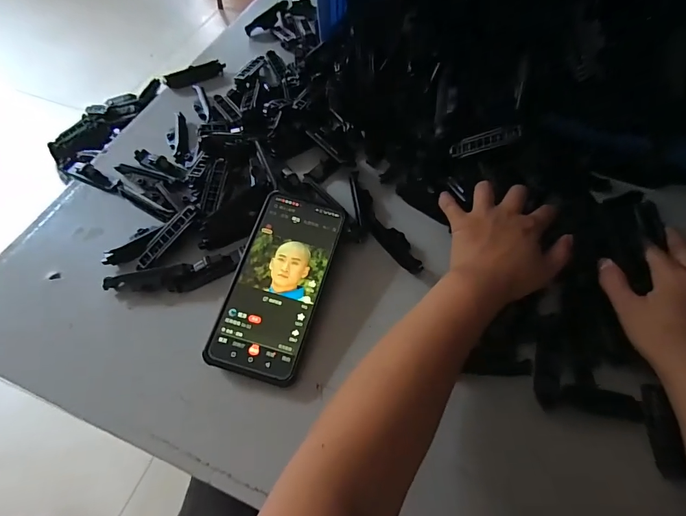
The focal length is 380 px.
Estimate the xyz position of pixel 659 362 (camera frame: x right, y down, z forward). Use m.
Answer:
(0.243, 0.080, 0.280)

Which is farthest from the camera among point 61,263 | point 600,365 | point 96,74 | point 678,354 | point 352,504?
point 96,74

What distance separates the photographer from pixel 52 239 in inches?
16.08

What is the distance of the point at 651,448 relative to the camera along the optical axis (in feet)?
0.92

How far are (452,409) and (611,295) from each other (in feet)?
0.56

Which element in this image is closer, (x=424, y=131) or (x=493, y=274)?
(x=493, y=274)

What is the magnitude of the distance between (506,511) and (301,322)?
20.8 centimetres

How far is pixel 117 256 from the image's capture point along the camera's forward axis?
0.38 m

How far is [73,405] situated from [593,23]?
61.1 centimetres

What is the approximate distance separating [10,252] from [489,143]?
1.672 ft

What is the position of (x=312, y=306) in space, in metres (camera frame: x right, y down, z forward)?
(-0.026, 0.043, 0.336)

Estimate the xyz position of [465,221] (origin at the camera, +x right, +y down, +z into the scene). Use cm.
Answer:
(11.4, -3.4, 35.0)

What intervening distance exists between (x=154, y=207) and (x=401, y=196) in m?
0.26

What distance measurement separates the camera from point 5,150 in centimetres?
157.6

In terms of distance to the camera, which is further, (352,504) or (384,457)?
(384,457)

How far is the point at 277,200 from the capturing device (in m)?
0.37

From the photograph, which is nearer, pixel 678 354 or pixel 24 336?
pixel 678 354

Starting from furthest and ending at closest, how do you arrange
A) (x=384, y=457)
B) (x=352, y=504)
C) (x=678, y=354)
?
(x=678, y=354) > (x=384, y=457) > (x=352, y=504)

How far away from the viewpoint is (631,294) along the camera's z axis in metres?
0.31

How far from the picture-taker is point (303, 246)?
14.00 inches

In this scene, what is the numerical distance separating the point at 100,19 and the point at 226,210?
2.26 m

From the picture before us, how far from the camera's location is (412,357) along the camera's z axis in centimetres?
22.6

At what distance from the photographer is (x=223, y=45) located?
1.861 feet
